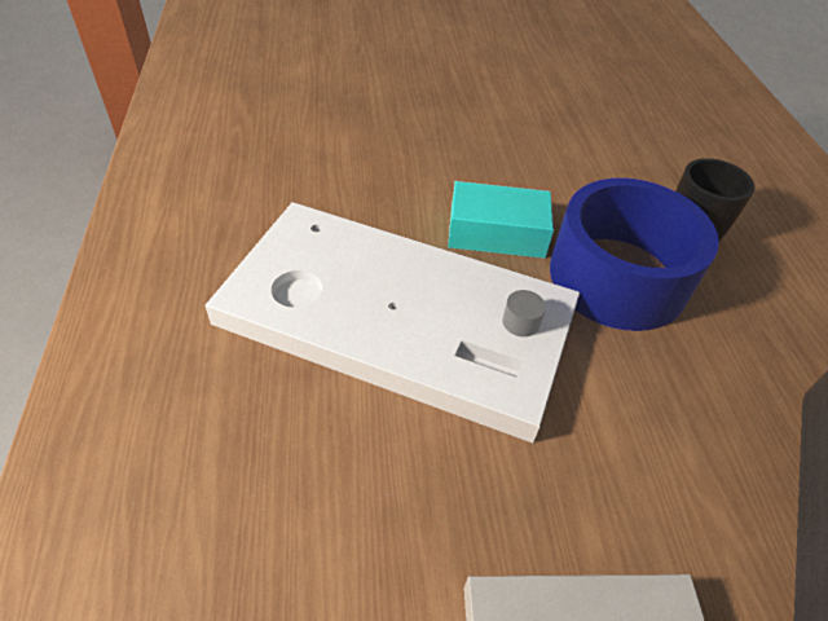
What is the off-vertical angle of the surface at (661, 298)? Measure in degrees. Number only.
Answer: 0
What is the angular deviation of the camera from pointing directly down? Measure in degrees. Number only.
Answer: 41
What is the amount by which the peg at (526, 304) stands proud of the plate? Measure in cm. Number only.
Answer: 1.6
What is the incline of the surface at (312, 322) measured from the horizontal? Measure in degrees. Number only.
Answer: 0
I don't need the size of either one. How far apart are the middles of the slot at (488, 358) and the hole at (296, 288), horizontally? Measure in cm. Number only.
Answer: 12.2
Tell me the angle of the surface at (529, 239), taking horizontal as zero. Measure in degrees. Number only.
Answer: 90
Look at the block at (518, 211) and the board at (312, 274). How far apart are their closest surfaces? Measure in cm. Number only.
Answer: 2.0
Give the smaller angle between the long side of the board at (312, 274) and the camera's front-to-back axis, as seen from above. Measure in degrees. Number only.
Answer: 72
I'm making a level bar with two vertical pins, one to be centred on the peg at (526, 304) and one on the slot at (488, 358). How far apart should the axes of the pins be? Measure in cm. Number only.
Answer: 3.5
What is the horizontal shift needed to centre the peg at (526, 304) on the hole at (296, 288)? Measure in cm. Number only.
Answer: 13.5
